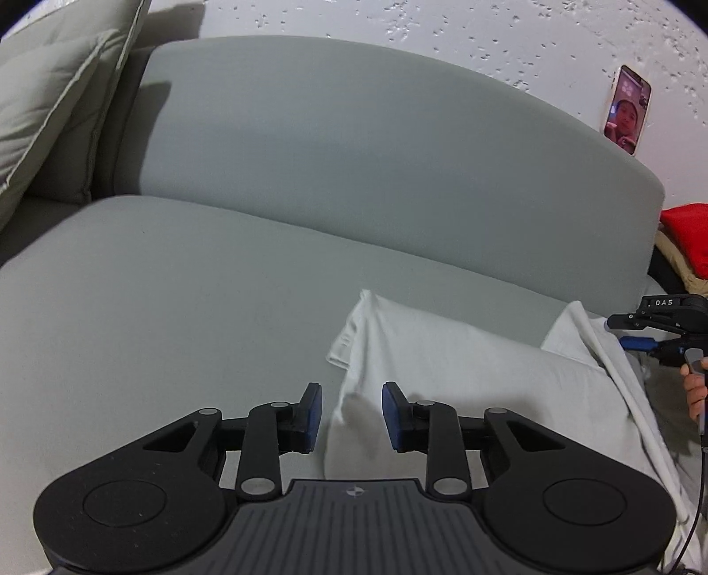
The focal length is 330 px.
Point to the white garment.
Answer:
(465, 375)

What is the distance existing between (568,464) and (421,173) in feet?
1.106

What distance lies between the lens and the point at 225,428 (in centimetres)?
8.9

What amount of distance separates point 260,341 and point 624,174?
0.489 meters

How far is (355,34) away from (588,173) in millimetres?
380

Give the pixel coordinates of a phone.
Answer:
[627, 116]

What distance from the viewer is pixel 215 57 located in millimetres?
312

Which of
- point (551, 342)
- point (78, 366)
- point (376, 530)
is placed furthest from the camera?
point (551, 342)

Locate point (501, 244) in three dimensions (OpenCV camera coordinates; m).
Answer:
(0.167, -0.075, 0.354)

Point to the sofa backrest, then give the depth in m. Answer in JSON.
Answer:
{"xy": [376, 145], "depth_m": 0.334}

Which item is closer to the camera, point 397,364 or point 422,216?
point 397,364

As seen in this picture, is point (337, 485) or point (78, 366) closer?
point (337, 485)

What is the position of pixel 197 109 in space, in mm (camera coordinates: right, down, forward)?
(-205, -258, 331)

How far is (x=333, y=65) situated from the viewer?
1.023 ft

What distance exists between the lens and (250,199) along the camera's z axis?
0.359m

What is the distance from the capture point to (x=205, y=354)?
199 millimetres

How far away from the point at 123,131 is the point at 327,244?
372mm

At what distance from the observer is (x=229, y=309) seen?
0.234 metres

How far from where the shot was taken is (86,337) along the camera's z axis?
179 millimetres

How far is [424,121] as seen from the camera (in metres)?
0.323

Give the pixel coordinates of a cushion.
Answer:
(40, 114)

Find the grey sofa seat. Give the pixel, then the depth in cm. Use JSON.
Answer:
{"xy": [154, 301], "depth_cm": 22.2}
